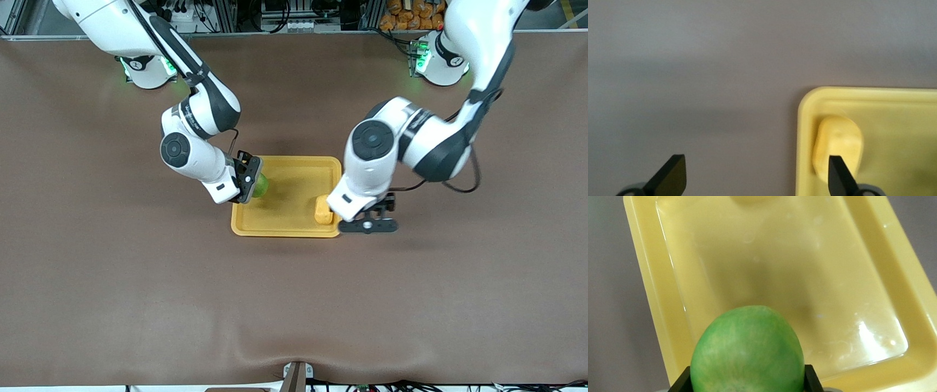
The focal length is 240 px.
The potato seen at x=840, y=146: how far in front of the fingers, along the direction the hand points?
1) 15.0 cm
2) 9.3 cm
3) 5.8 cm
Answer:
1
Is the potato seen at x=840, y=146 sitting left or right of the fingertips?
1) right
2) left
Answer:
1
